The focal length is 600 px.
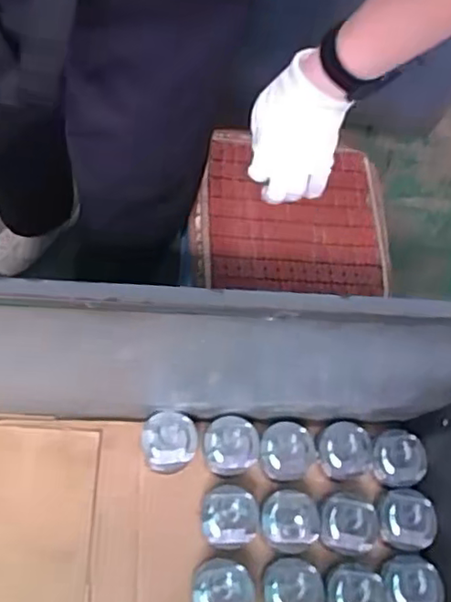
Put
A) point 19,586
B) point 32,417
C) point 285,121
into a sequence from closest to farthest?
point 285,121
point 19,586
point 32,417

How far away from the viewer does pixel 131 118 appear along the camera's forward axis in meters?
0.567

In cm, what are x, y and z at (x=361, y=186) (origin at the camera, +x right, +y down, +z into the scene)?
(19.9, -17.0, 89.5)

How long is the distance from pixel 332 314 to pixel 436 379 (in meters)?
0.313

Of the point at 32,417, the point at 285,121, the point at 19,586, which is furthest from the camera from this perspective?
the point at 32,417

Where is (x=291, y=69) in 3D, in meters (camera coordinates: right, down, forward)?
(0.061, -0.214, 0.551)

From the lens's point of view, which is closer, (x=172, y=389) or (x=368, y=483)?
(x=172, y=389)

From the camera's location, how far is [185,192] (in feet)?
2.362

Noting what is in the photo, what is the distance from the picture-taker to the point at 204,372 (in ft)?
2.799

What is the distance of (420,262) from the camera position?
4.670 ft

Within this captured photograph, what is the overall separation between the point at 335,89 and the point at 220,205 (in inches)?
13.14

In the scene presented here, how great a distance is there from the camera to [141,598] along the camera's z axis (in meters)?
0.827

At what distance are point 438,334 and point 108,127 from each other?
421 millimetres

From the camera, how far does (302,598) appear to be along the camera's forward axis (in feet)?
2.737

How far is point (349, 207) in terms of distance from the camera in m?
0.879

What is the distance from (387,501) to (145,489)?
0.359 m

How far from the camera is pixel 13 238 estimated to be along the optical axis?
1.154 m

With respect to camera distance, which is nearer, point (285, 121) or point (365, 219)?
point (285, 121)

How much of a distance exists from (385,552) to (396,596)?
0.239 ft

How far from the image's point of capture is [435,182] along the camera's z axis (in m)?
1.532

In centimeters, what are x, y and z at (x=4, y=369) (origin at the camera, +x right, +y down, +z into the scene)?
(-27.1, 8.4, 71.3)

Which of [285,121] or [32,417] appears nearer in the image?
[285,121]

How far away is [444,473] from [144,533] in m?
0.462
